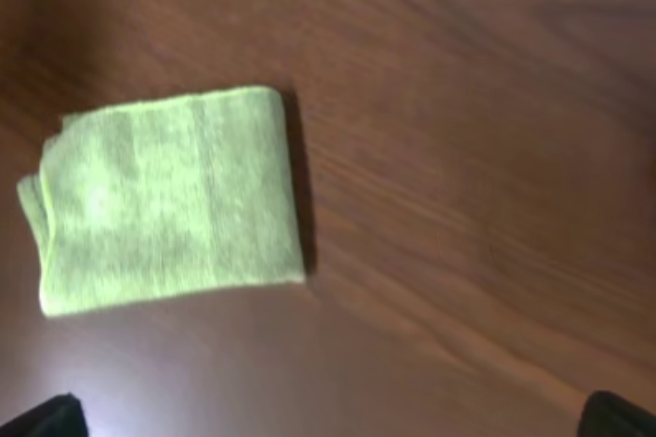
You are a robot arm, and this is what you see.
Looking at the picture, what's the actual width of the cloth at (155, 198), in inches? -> About 6.2 in.
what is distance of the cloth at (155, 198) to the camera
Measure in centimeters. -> About 30.8 cm.
